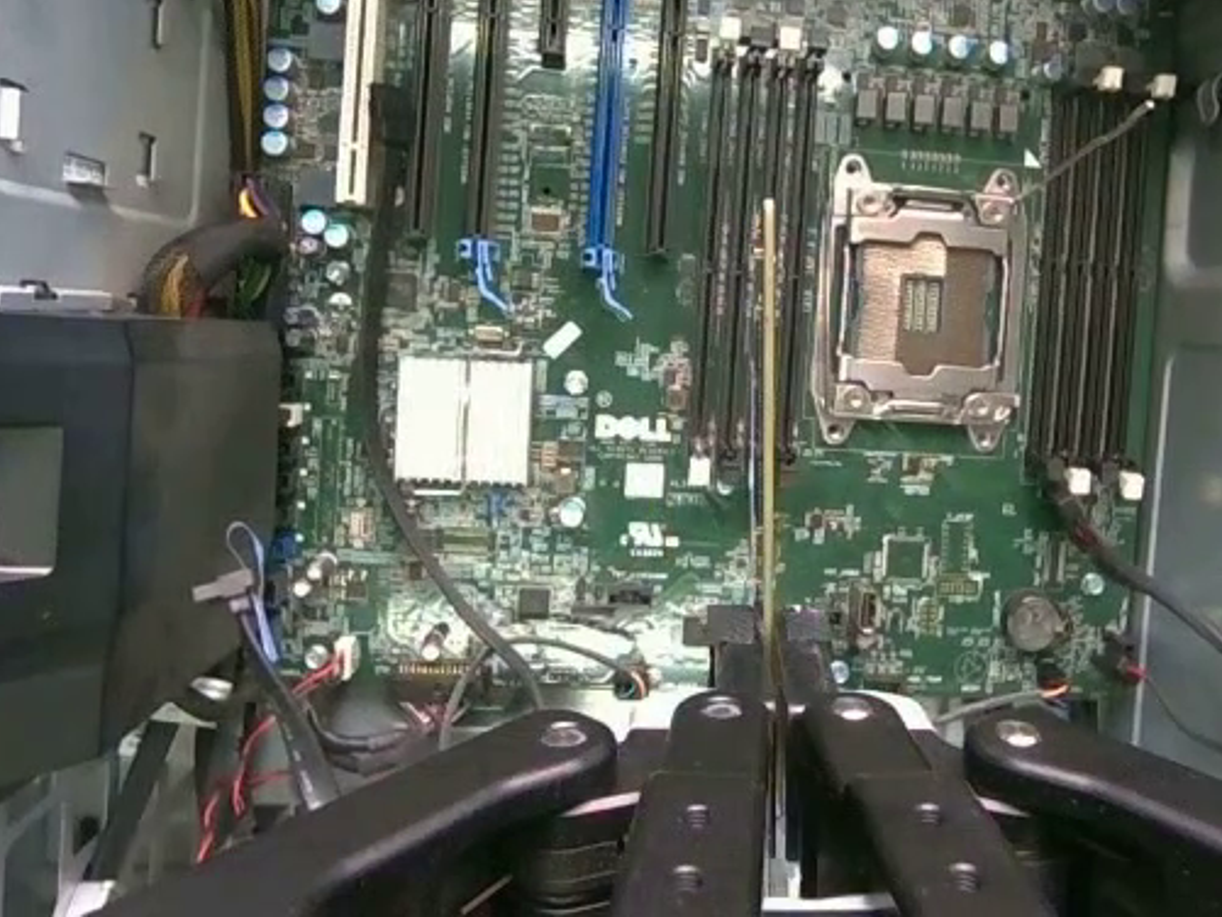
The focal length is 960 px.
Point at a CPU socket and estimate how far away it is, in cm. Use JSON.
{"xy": [918, 259], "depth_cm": 34.6}
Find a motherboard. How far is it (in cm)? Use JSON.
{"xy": [632, 62], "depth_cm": 33.4}
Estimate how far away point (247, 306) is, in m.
0.296
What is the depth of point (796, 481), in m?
0.346
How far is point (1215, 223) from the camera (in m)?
0.338
